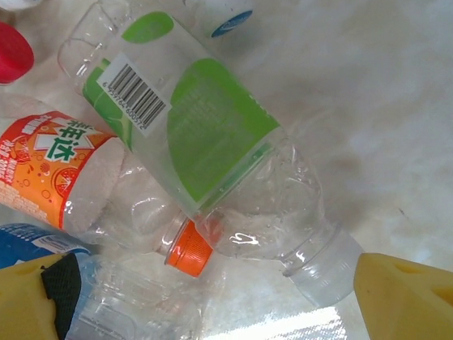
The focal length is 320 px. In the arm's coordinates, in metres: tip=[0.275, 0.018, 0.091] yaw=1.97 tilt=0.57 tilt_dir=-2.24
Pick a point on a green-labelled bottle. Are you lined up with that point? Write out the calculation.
Green-labelled bottle: pixel (199, 137)
Where the gripper would land: (241, 242)
Error right in the image ≈ -0.015 m
Error up in the image ≈ 0.040 m
Image right, in the arm's axes = (cos(yaw), sin(yaw)) = (cos(1.97), sin(1.97)) = (-0.389, 0.921)
Image up, in the arm's axes = (-sin(yaw), cos(yaw)) = (-0.921, -0.389)
Move = error right × image right + error up × image up = -0.015 × (-0.389, 0.921) + 0.040 × (-0.921, -0.389) = (-0.031, -0.029) m
New position = tip + move = (0.275, 0.018) + (-0.031, -0.029) = (0.244, -0.011) m
Distance to move = √((-0.031)² + (-0.029)²) = 0.042 m
Lined up (within 0.02 m)? 0.042 ≥ 0.02, so no
